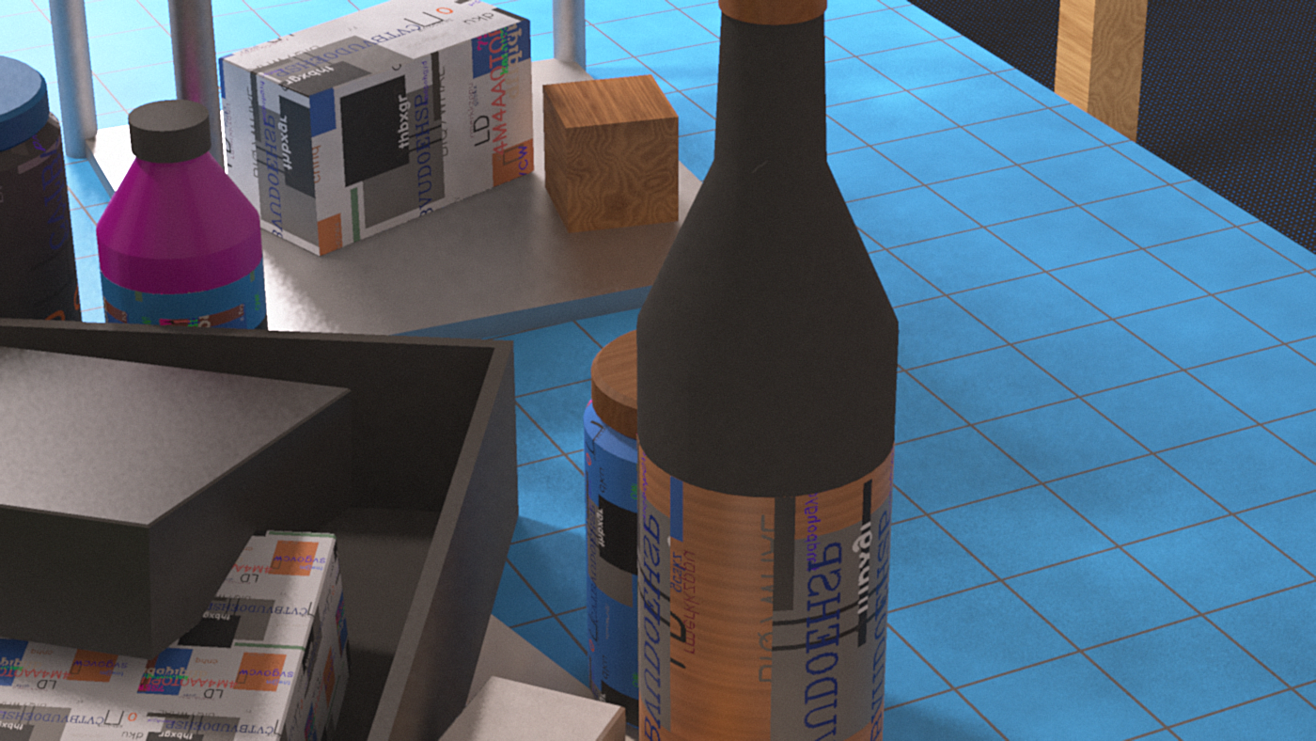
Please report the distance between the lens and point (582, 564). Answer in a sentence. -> In camera coordinates, point (582, 564) has a depth of 1062 millimeters.
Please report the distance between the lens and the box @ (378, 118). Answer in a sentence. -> In camera coordinates, the box @ (378, 118) has a depth of 1267 millimeters.
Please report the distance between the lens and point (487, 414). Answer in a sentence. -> In camera coordinates, point (487, 414) has a depth of 1008 millimeters.
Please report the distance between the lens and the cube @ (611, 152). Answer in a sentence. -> In camera coordinates, the cube @ (611, 152) has a depth of 1278 millimeters.
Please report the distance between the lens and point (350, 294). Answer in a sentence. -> In camera coordinates, point (350, 294) has a depth of 1237 millimeters.
